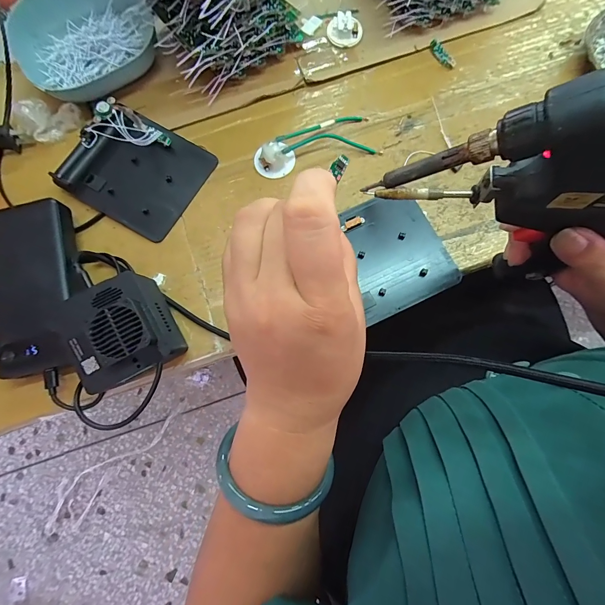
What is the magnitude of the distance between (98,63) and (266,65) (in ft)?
0.598

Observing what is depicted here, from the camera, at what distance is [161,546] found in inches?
36.24

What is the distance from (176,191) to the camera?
0.332 metres

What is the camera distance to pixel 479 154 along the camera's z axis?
0.450 ft

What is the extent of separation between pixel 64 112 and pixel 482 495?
1.589ft

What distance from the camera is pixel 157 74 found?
36.0cm

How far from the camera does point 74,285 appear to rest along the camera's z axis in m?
0.268

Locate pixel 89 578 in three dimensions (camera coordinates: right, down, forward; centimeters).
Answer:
(-59.0, 76.3, 89.1)

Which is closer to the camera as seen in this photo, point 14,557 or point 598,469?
point 598,469

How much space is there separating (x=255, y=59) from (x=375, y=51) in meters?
0.136

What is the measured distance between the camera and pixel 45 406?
0.288m

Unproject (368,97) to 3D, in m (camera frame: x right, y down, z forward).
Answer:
(0.073, -0.226, 0.356)

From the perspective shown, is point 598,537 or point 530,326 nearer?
point 598,537

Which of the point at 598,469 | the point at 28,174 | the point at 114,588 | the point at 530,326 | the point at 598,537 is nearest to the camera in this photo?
the point at 598,537

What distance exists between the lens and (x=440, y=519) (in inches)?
5.51

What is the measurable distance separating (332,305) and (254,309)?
1.26 inches

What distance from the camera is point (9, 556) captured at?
89.4 centimetres

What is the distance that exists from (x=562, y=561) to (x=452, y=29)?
1.582ft

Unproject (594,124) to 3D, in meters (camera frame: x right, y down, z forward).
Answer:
(0.101, -0.061, 0.111)

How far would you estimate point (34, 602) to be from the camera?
86.9 centimetres

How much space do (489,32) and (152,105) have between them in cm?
39.1

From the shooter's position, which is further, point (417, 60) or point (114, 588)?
point (114, 588)

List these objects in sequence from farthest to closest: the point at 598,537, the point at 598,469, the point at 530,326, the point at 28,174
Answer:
the point at 28,174
the point at 530,326
the point at 598,469
the point at 598,537
